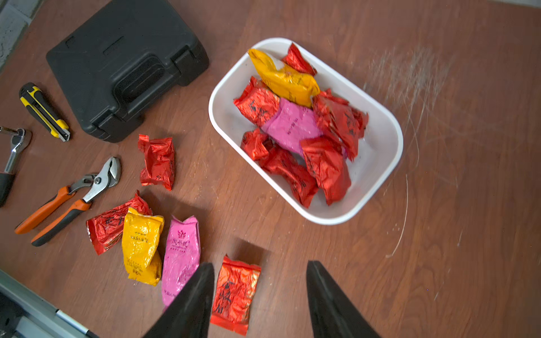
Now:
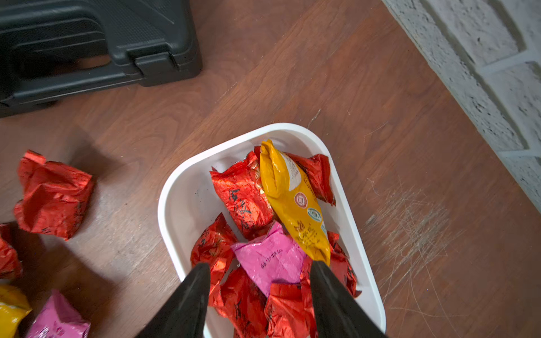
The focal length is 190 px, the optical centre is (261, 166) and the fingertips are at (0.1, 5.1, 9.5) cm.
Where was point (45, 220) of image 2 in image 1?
[156, 171]
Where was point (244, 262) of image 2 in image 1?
[274, 135]
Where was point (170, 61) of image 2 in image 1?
[191, 55]
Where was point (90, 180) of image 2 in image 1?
[172, 143]
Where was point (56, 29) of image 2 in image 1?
[138, 71]
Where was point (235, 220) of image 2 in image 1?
[261, 125]
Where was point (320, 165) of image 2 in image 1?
[292, 53]
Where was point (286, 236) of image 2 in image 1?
[292, 104]
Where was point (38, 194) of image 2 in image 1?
[150, 155]
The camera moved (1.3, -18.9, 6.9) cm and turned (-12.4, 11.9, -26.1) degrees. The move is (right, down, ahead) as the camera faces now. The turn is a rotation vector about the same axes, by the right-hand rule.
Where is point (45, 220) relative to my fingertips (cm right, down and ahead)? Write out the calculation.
In image 1: (156, 171)
Lens distortion: small
Corrected for the turn = (156, 171) rotated by (12.4, -11.9, 26.1) degrees = (112, 61)
Shift in y = 61 - 220 = -159 px
Pixels from centre = 61 - 166 = -105 px
Depth = (focal length * move down - pixels from centre * move ahead) / shift = (190 * (-18.9) - (-105) * 6.9) / (-159) = (-3591 - (-724.5)) / (-159) = -2866.5 / (-159) = 18.0 cm
Right of the camera ≈ -20.6 cm
Down from the camera ≈ 4.9 cm
From the fingertips = (right, down, depth) - fingertips = (-20.6, 4.9, 18.0) - (0.1, 5.1, 9.5) = (-20.7, -0.2, 8.5) cm
Would closing now pinch that exact spot? no
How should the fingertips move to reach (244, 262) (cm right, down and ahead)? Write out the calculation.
In image 1: (274, 135)
Lens distortion: small
Corrected for the turn = (274, 135) rotated by (12.4, -11.9, 26.1) degrees = (258, 92)
Shift in y = 92 - 262 = -170 px
Pixels from centre = 92 - 166 = -74 px
Depth = (focal length * move down - pixels from centre * move ahead) / shift = (190 * (-18.9) - (-74) * 6.9) / (-170) = (-3591 - (-510.6)) / (-170) = -3080.4 / (-170) = 18.1 cm
Right of the camera ≈ -1.7 cm
Down from the camera ≈ 8.6 cm
From the fingertips = (right, down, depth) - fingertips = (-1.7, 8.6, 18.1) - (0.1, 5.1, 9.5) = (-1.8, 3.5, 8.6) cm
Would closing now pinch that exact spot? no
